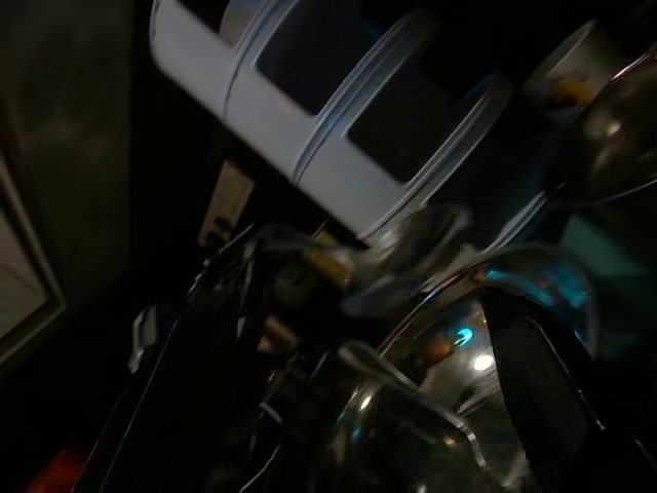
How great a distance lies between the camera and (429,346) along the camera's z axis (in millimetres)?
235

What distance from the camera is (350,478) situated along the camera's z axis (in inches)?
8.86

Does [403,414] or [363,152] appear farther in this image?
[363,152]

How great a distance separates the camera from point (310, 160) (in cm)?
42.8

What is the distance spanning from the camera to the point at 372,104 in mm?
386

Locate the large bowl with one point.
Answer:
(484,338)

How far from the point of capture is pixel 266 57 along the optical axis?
0.386 meters

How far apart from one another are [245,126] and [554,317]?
0.411 m

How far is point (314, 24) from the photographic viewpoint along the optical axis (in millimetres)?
418

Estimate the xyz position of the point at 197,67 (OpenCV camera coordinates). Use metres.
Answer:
(-0.131, -0.172, 0.417)

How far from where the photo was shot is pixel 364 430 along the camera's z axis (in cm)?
23.6

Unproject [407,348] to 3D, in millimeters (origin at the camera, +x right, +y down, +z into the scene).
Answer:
(48, 66, 247)

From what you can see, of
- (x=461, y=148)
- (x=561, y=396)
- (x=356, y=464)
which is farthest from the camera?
(x=461, y=148)

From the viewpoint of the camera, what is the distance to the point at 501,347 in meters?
0.092

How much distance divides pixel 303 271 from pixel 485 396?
1.890 ft

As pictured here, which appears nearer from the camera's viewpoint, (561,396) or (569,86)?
(561,396)

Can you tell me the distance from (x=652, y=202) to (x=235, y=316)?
181 millimetres

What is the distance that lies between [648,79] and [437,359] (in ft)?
0.694
